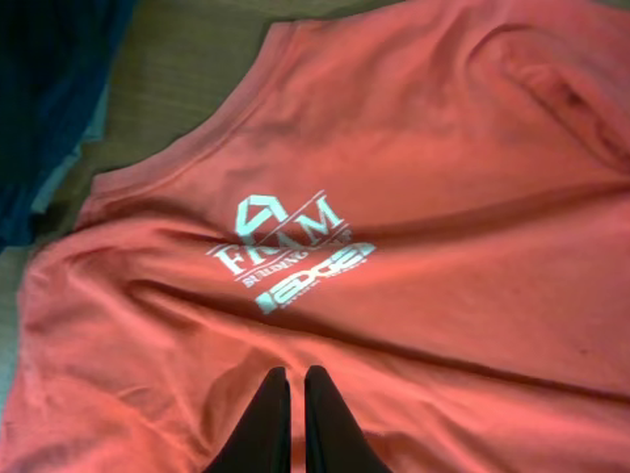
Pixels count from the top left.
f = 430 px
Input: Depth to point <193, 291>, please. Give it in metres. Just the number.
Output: 0.321
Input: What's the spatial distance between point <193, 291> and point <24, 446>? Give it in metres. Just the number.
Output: 0.176
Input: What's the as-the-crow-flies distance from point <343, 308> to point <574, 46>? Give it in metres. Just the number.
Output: 0.268
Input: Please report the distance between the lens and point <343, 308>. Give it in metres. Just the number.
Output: 0.326
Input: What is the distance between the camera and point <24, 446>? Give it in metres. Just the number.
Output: 0.316
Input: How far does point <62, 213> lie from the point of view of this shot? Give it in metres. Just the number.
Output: 0.316
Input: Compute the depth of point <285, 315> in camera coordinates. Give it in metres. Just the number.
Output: 0.325
